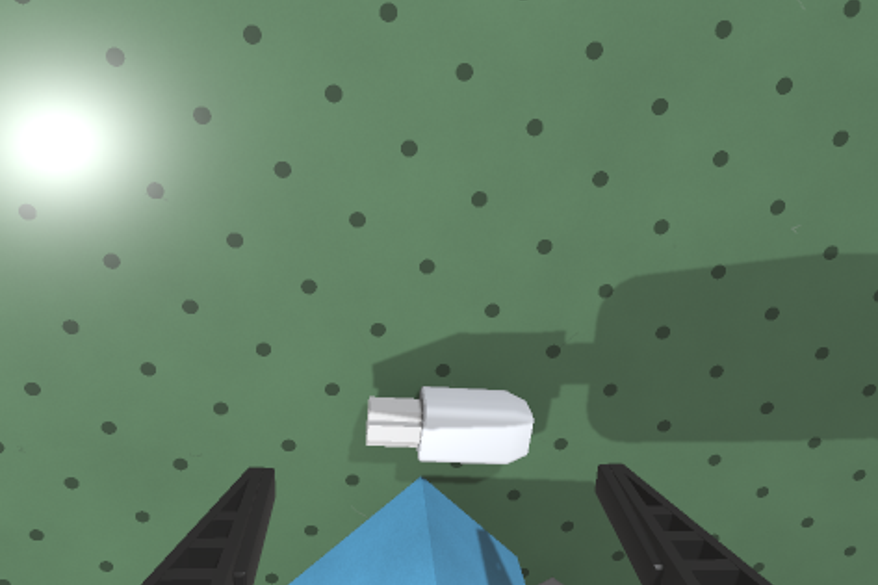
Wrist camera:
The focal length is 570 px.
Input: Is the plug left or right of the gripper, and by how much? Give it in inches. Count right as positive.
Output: 0.3
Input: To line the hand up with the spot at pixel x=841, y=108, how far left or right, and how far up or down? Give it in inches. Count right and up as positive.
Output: (4.3, 3.0)
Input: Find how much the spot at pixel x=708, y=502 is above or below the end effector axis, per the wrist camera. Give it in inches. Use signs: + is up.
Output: -2.0
